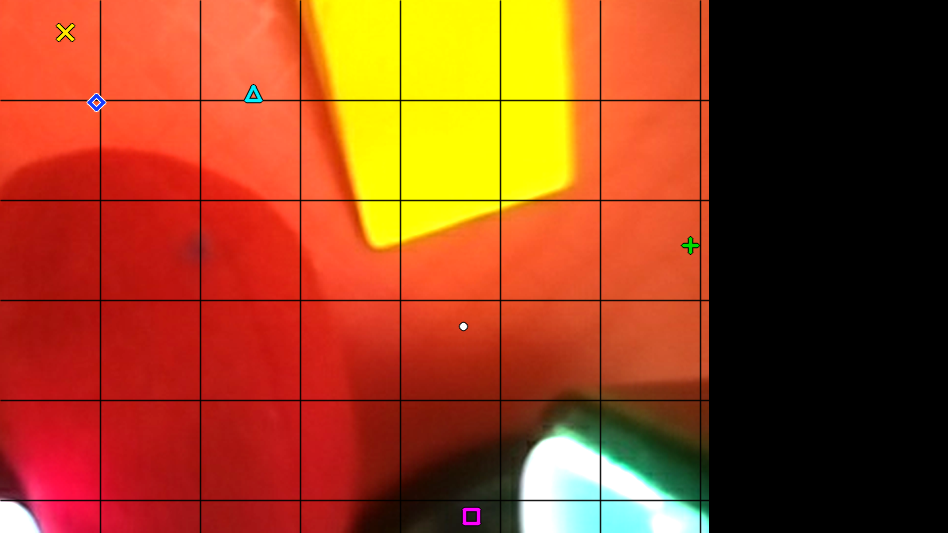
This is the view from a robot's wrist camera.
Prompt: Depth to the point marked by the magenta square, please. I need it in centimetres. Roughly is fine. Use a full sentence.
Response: The distance from the camera to the point marked by the magenta square is 9 centimeters.

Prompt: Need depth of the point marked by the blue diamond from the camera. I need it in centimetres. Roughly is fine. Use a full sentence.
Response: From the lens, the point marked by the blue diamond is about 8 centimeters away.

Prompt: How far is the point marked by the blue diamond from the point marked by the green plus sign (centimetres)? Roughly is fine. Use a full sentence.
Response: The estimated distance from the point marked by the green plus sign to the point marked by the blue diamond is 9 centimeters.

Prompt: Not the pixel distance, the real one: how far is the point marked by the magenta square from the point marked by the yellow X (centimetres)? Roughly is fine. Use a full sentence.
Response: A straight line from the point marked by the magenta square to the point marked by the yellow X would be 8 centimeters long.

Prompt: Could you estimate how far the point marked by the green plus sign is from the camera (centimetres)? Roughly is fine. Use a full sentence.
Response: The point marked by the green plus sign is at a depth of 10 centimeters.

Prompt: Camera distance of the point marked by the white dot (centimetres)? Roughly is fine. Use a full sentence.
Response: The depth of the point marked by the white dot is 9 centimeters.

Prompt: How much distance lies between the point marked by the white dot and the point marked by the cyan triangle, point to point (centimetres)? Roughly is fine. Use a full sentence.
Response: The point marked by the white dot and the point marked by the cyan triangle sit about 4 centimeters from each other.

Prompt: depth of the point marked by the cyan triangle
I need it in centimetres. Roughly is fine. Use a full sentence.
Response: The camera's distance to the point marked by the cyan triangle comes out to 8 centimeters.

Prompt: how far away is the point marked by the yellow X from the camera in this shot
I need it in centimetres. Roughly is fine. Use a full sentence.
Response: The range from the camera to the point marked by the yellow X is 8 centimeters.

